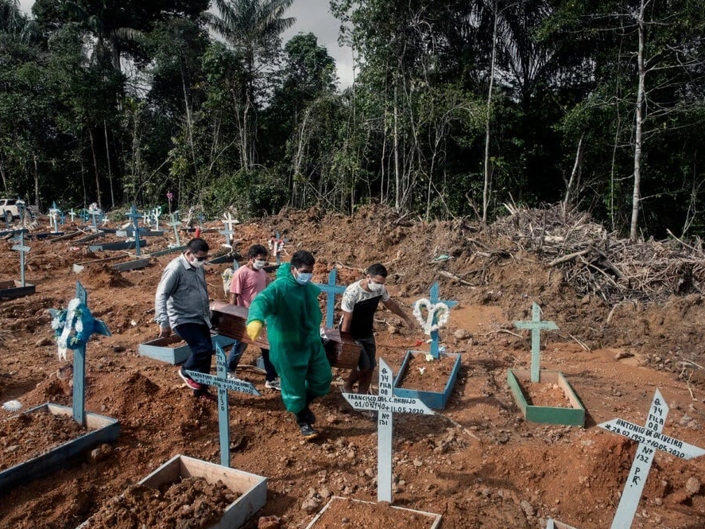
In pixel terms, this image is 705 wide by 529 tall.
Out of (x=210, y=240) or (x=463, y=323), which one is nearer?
(x=463, y=323)

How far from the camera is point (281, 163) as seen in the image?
22.7 metres

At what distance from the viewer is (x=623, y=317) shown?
8.34 metres

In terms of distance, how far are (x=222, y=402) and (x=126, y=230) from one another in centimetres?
1464

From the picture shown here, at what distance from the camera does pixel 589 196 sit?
64.3 ft

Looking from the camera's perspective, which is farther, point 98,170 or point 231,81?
point 98,170

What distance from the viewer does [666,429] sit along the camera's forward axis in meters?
5.08

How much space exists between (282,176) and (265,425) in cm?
1803

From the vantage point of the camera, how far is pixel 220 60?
22.6 metres

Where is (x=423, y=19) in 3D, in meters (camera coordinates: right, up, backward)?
(2.31, 7.99, -17.73)

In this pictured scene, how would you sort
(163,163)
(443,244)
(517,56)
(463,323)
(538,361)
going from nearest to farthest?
(538,361)
(463,323)
(443,244)
(517,56)
(163,163)

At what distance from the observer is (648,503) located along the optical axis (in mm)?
3888

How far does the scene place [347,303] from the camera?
5159 millimetres

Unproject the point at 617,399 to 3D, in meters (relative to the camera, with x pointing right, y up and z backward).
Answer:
(2.87, -1.46, -5.88)

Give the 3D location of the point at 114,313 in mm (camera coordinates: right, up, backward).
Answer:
(-3801, -775, -8669)

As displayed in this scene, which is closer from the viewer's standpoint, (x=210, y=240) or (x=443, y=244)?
(x=443, y=244)

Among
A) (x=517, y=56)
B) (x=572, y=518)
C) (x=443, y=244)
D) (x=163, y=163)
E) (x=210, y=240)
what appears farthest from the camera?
(x=163, y=163)

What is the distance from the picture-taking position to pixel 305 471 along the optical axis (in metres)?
4.17

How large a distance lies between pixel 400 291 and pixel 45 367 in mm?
6608

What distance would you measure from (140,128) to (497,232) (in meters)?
22.0

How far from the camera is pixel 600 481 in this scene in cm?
404

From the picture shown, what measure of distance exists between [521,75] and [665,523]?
66.9ft

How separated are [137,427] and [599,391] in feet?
15.9
